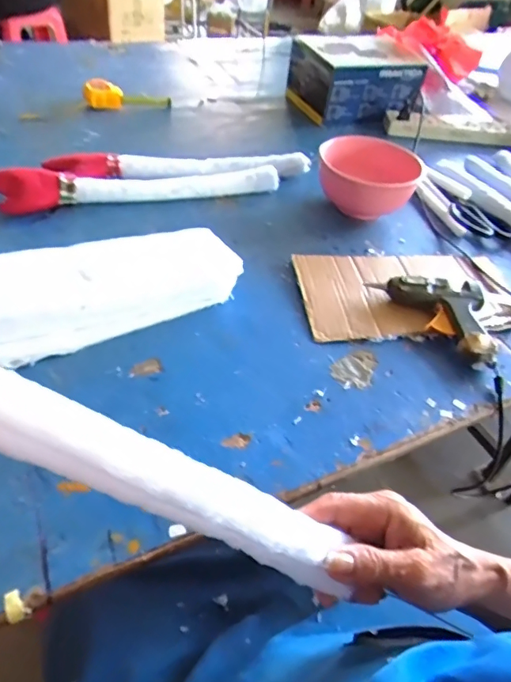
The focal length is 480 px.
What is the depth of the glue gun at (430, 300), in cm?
55.7
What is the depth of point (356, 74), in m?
0.93
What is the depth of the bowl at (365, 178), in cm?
72.7
